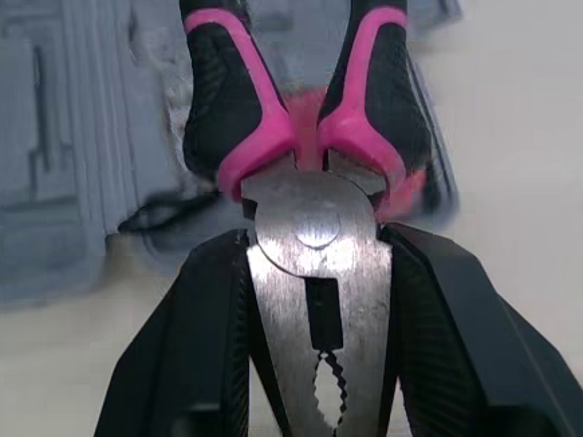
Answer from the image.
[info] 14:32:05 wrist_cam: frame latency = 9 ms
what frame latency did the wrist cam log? 9 ms
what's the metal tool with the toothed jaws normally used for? gripping, bending and cutting wire
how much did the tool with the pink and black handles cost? i can't tell its price from the photo.
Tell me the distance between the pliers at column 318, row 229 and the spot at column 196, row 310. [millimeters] 26 mm
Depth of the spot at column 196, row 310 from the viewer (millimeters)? 69 mm
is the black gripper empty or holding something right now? holding something
